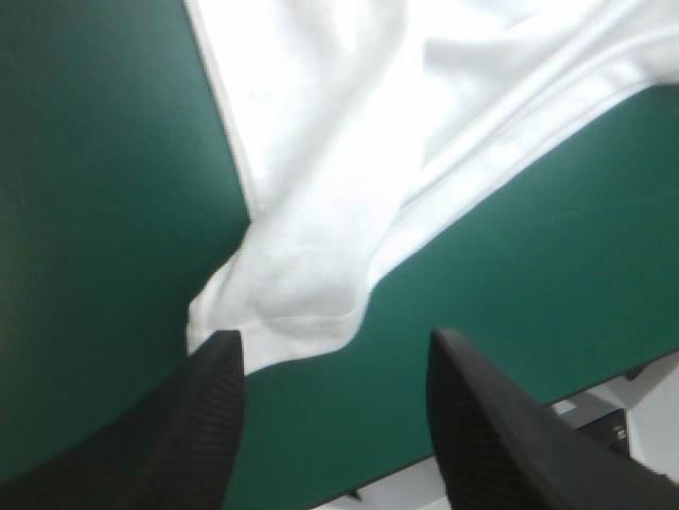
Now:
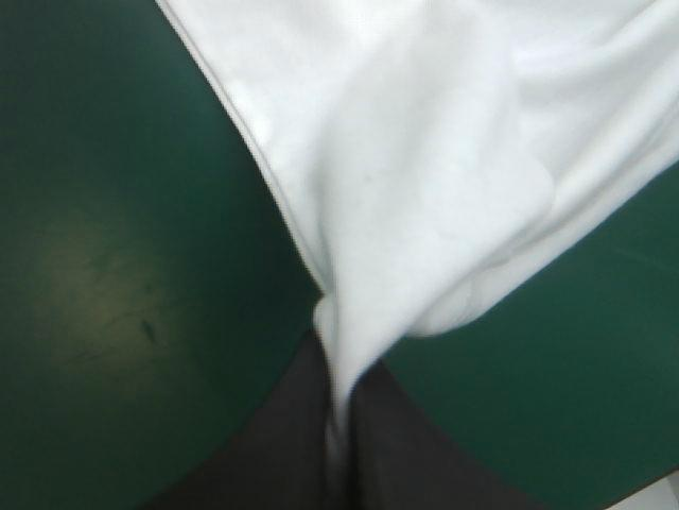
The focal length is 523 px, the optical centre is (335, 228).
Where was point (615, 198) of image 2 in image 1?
[470, 184]
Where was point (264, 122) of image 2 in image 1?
[200, 26]
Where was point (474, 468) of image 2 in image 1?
on the gripper
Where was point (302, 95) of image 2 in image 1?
[240, 15]
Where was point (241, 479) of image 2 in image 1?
on the gripper
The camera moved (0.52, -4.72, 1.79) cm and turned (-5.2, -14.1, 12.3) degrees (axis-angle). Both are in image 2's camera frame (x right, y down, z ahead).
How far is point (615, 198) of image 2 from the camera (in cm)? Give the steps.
In image 1: (470, 184)
Lens distortion: small
With the camera's turn undone = (470, 184) rotated by (5.2, 14.1, -12.3) degrees = (602, 83)
Shift in y = 83 - 198 = -115 px
Pixels from centre = 83 - 228 = -145 px
Depth = (focal length * move down - pixels from centre * move ahead) / shift = (523 * (-4.72) - (-145) * 1.79) / (-115) = (-2468.56 - (-259.55)) / (-115) = -2209.01 / (-115) = 19.2 cm
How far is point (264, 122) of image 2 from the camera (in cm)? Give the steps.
In image 1: (200, 26)
Lens distortion: small
With the camera's turn undone = (200, 26) rotated by (5.2, 14.1, -12.3) degrees = (284, 0)
Shift in y = 0 - 122 = -122 px
Pixels from centre = 0 - 228 = -228 px
Depth = (focal length * move down - pixels from centre * move ahead) / shift = (523 * (-4.72) - (-228) * 1.79) / (-122) = (-2468.56 - (-408.12)) / (-122) = -2060.44 / (-122) = 16.9 cm
